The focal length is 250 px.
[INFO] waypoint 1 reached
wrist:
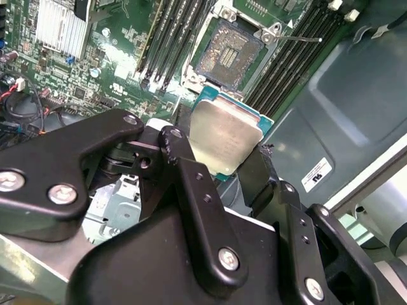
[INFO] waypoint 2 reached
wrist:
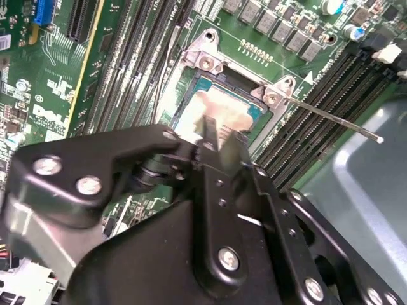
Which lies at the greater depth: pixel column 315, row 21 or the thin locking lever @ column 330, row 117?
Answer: Pixel column 315, row 21.
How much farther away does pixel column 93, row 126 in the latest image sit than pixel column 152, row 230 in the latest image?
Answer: Around 4.2 in.
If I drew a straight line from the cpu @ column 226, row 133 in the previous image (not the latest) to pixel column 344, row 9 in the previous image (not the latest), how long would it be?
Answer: Around 7.0 in.
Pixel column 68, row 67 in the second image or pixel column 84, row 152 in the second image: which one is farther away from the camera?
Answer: Pixel column 68, row 67 in the second image.
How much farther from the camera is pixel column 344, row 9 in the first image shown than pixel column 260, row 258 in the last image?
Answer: 5.7 in.
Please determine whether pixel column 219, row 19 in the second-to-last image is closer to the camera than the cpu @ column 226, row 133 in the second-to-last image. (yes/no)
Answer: No.
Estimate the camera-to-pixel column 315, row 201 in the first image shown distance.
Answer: Around 7.9 in.
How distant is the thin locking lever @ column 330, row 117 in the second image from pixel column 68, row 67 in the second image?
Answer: Around 6.0 in.
